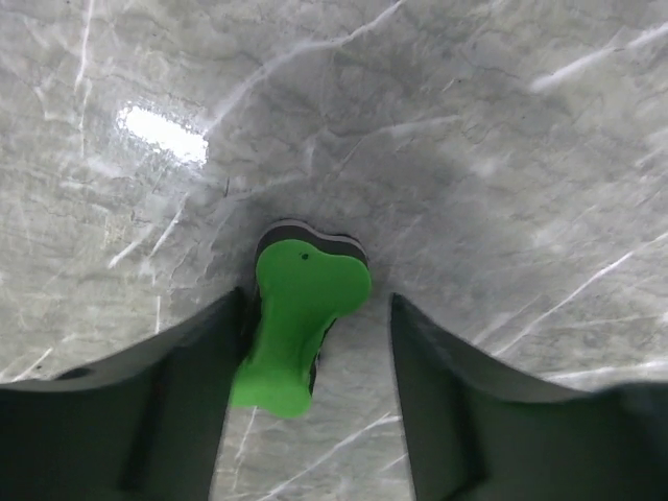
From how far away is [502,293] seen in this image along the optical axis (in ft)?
0.520

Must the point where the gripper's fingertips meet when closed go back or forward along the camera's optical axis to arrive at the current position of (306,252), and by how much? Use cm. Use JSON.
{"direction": "back", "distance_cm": 2.3}

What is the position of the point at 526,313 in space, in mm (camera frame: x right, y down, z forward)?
(78, 24, 164)

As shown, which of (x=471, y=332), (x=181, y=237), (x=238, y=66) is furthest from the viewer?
(x=471, y=332)

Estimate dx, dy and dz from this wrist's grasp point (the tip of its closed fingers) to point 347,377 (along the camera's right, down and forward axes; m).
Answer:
(0.012, 0.036, 0.026)

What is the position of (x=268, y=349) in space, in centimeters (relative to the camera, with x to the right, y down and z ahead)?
(-2.2, 3.3, 14.0)

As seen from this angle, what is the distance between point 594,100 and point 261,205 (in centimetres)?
11.0

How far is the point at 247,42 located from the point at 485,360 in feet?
0.338

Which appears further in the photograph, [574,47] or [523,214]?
[523,214]

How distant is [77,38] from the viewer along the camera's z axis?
11.0cm

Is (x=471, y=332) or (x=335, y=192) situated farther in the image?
(x=471, y=332)

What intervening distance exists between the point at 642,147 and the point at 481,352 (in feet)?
0.317

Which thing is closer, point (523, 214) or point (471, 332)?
point (523, 214)

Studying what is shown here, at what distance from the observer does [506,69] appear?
0.120 metres

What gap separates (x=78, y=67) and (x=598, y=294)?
19.6cm

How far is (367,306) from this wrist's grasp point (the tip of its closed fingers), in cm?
2.1

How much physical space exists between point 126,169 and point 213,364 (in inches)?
2.65

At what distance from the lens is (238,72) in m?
0.116

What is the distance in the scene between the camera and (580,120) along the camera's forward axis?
12.8cm

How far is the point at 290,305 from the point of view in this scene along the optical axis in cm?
13.3

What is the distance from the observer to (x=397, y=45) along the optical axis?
0.378 ft

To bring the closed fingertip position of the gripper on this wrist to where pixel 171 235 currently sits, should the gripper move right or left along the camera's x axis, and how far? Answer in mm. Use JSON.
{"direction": "left", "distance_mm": 49}

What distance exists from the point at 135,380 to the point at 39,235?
0.096 metres

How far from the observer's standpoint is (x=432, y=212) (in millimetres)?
140

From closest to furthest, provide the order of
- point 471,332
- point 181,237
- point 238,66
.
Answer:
point 238,66 → point 181,237 → point 471,332

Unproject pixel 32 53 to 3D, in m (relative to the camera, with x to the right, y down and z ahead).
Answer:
(-0.082, -0.055, 0.111)

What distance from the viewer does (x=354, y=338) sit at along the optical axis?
0.541 ft
